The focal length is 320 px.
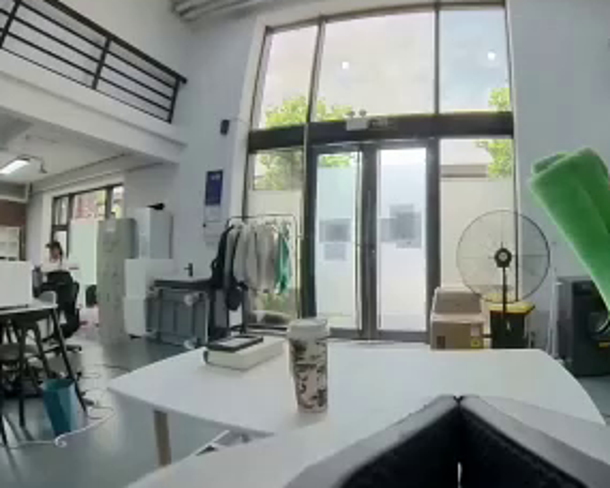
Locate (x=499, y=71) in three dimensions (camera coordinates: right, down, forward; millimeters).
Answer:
(2219, -2215, 3181)

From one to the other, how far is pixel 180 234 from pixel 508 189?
4438 mm

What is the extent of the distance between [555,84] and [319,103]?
3069 mm

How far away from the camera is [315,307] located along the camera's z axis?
426.0cm

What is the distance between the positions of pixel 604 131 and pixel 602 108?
0.301 metres

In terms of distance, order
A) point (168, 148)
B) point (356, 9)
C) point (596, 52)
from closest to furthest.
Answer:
point (596, 52), point (356, 9), point (168, 148)

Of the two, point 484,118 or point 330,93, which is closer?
point 484,118

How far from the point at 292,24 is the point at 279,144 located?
202.9cm

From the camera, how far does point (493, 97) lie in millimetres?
3215

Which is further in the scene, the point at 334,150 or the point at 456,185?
the point at 334,150

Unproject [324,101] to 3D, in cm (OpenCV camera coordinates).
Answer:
(16.8, -193.4, 434.6)

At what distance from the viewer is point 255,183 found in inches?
188.47

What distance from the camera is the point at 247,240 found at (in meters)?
4.013

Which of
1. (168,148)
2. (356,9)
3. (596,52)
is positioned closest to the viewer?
(596,52)

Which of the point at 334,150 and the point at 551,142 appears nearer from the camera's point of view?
the point at 551,142

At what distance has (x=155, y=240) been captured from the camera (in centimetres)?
486.2

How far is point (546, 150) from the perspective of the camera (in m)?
2.676

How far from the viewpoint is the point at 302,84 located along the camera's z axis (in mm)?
4540

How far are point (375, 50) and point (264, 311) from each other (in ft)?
12.862

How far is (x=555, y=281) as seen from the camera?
91.99 inches

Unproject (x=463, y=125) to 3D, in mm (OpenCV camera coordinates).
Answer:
(1765, -1446, 3348)

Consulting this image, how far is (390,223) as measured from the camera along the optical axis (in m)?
3.807

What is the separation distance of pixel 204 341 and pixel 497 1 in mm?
5782
